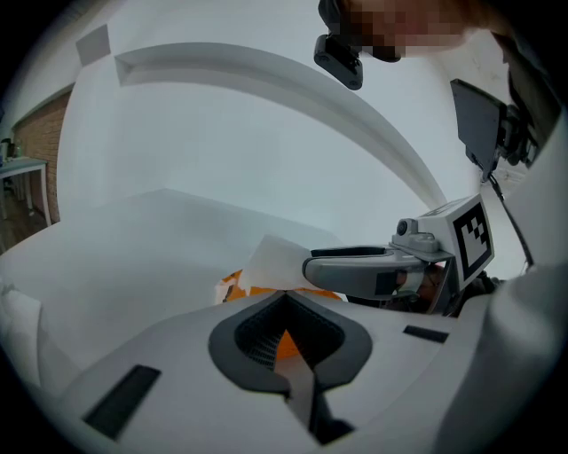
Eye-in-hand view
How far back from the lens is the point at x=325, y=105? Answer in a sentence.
The point at x=325, y=105 sits about 59.5 centimeters away.
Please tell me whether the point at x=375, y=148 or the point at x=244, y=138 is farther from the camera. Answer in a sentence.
The point at x=375, y=148 lies farther out.
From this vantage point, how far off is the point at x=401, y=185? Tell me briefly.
89.6 centimeters, roughly.
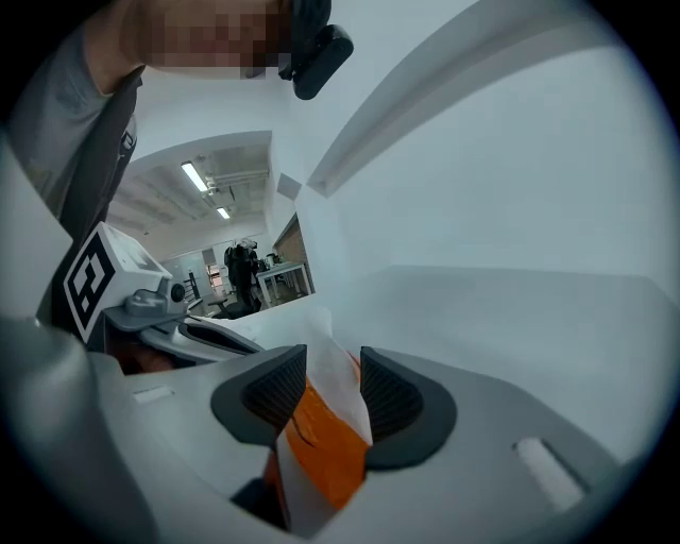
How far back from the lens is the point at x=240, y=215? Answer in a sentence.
The point at x=240, y=215 sits about 579.5 centimeters away.
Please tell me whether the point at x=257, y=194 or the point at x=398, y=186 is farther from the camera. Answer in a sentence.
The point at x=257, y=194 lies farther out.
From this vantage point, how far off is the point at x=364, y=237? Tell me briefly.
108.7 centimeters, roughly.
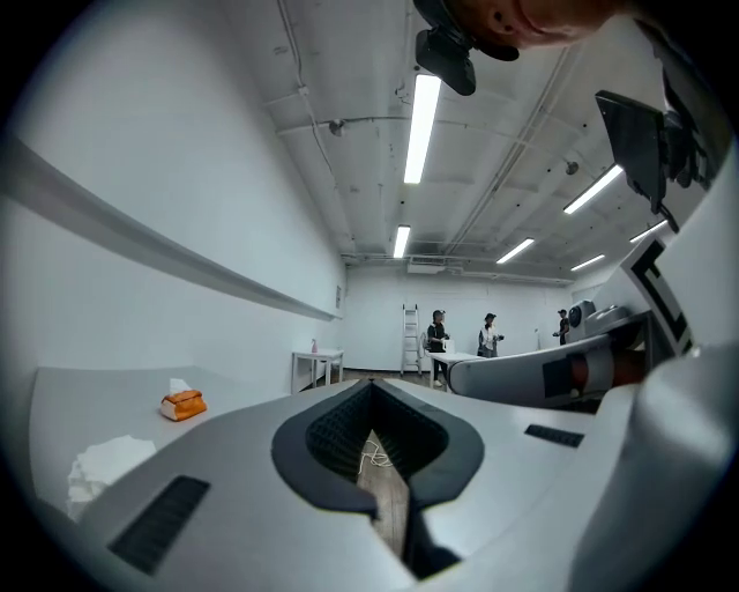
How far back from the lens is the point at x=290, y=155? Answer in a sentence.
The point at x=290, y=155 sits about 170.8 centimeters away.
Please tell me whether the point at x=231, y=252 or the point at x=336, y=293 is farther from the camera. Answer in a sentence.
The point at x=336, y=293 lies farther out.
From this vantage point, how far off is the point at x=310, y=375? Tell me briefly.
283.5 centimeters, roughly.
